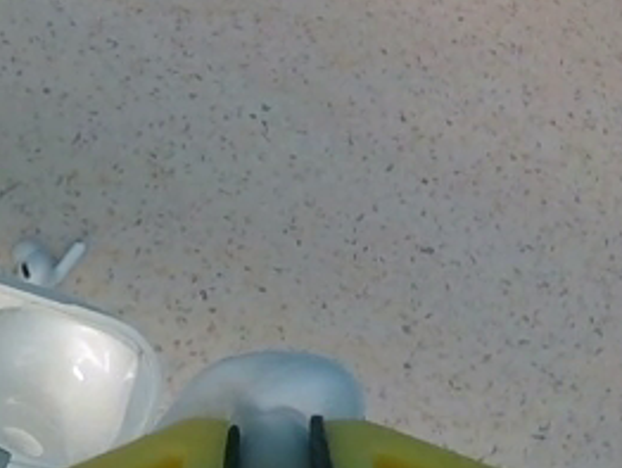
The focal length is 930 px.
Query: Could you figure out which of the loose earbud at (43, 262) and the spot at pixel (502, 248) is farther away?
Result: spot at pixel (502, 248)
Query: Tell me the distance from the viewpoint to the spot at pixel (475, 357). Give it in centimetres. Just the number.
Result: 47
Query: Estimate how far the loose earbud at (43, 262) lies from the spot at pixel (518, 450) in the physical scene. Give it in centimetres. Just the number.
Result: 24
Query: Any idea how far the spot at pixel (475, 357) is from the spot at pixel (162, 22) (centimetres)? Just the number.
Result: 23
